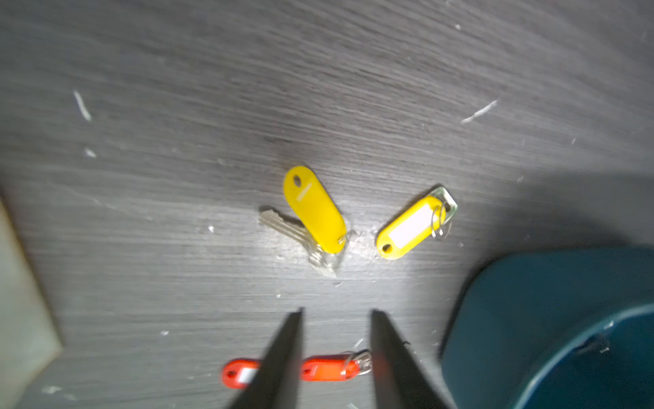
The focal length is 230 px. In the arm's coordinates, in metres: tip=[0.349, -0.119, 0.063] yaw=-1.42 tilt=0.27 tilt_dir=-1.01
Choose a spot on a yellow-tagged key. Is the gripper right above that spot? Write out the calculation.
Yellow-tagged key: at (307, 198)
Spot straight below the gripper: (312, 257)
Gap right in the picture ≈ -0.001 m
Gap up in the picture ≈ 0.038 m
Picture right, in the arm's axes = (cos(yaw), sin(yaw)) = (cos(-1.42), sin(-1.42)) = (0.150, -0.989)
Picture up, in the arm's axes = (-sin(yaw), cos(yaw)) = (0.989, 0.150)
Move = gap right * picture right + gap up * picture up = -0.001 * (0.150, -0.989) + 0.038 * (0.989, 0.150) = (0.037, 0.007) m
Target = tip + move = (0.349, -0.119) + (0.037, 0.007) = (0.386, -0.112) m
Length of the move = sqrt(0.037^2 + 0.007^2) = 0.038 m
Lined up (within 0.02 m)? 0.038 >= 0.02, so no
